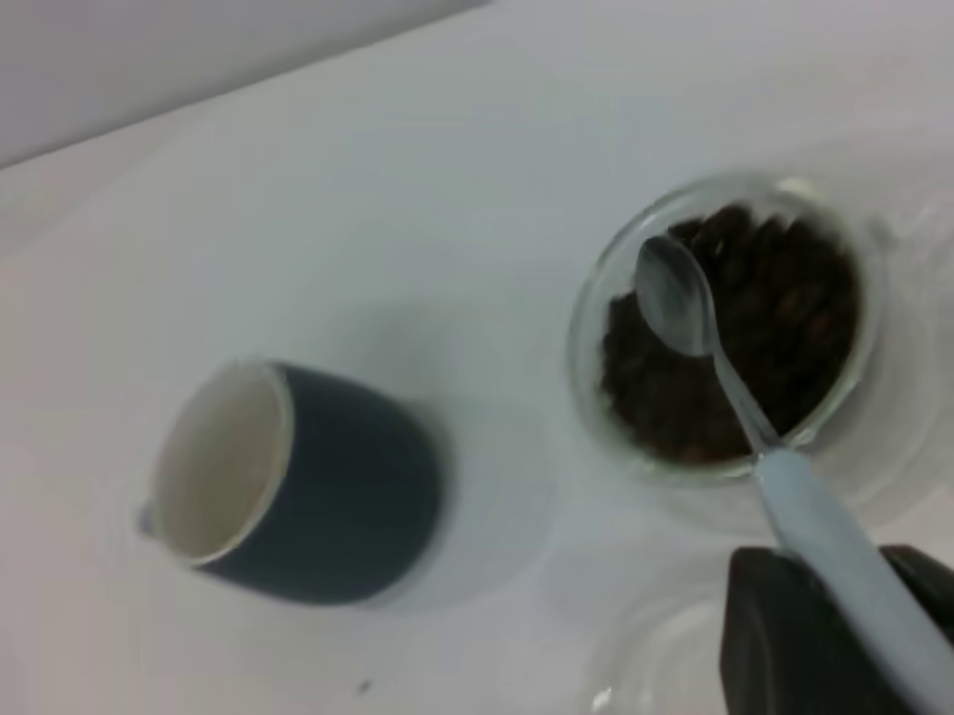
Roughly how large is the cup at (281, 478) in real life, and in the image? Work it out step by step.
True size ≈ 11.2 cm
Edges: (166, 443), (433, 525)
Size in pixels = √((433 − 166)² + (525 − 443)²) = 279 px
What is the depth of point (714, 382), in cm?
24.6
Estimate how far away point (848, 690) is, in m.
0.088
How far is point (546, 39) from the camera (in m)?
0.435
